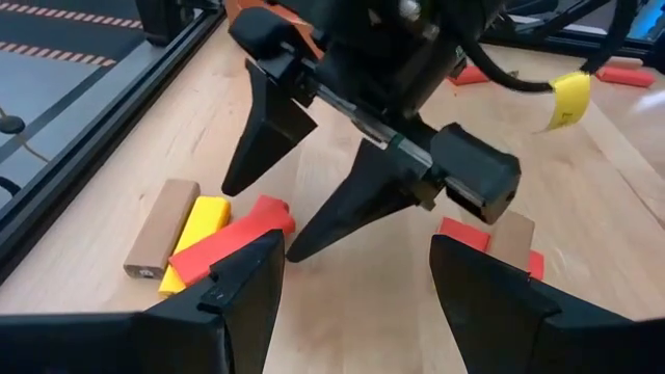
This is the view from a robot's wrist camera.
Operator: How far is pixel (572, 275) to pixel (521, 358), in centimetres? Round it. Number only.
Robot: 23
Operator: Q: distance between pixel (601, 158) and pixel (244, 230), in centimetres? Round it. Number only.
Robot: 38
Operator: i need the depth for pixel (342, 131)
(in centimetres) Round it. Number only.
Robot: 34
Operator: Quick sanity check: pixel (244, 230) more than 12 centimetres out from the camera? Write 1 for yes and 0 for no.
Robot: 1
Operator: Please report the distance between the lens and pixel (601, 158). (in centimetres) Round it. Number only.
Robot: 36
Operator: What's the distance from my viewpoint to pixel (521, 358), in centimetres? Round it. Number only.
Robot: 7
